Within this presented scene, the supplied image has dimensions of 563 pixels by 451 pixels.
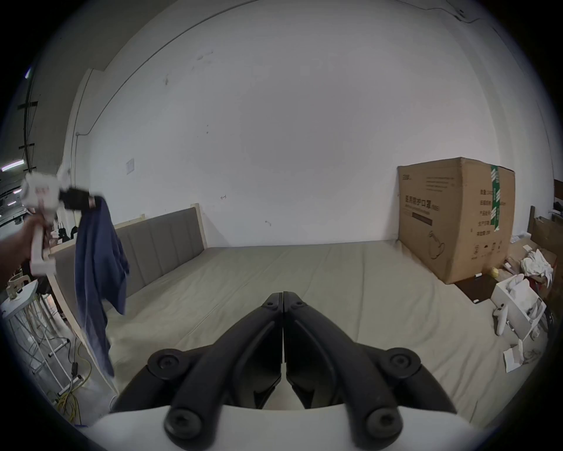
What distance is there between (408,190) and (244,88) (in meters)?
1.33

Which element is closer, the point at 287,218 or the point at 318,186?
the point at 318,186

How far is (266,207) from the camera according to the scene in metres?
1.15

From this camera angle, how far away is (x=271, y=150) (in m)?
1.04

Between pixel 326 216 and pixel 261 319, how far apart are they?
41.41 inches

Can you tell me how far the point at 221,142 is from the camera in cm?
110.3

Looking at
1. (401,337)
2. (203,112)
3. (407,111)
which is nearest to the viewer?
(401,337)

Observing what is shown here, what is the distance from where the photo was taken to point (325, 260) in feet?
2.80

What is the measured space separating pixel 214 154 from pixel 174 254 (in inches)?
31.02

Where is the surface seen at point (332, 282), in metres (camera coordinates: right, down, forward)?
(0.212, 0.234, 0.644)

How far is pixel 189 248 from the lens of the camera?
1.11 m

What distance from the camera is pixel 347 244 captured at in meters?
1.03

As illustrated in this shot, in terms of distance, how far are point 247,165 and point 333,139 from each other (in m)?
0.61

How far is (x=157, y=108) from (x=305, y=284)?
82.47 inches

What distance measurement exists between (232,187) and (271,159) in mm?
354

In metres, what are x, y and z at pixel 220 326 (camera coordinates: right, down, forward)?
(-0.195, 0.326, 0.452)

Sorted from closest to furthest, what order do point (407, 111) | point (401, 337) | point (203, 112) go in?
point (401, 337) → point (407, 111) → point (203, 112)

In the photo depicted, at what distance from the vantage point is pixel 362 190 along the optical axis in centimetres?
98.2

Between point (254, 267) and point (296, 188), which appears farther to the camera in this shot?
point (296, 188)

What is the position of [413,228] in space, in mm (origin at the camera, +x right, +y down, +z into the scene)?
(758, 18, 760)

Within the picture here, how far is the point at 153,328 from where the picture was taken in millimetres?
405

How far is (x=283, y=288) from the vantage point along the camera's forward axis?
0.65 metres

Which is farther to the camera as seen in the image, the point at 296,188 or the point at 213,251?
the point at 213,251
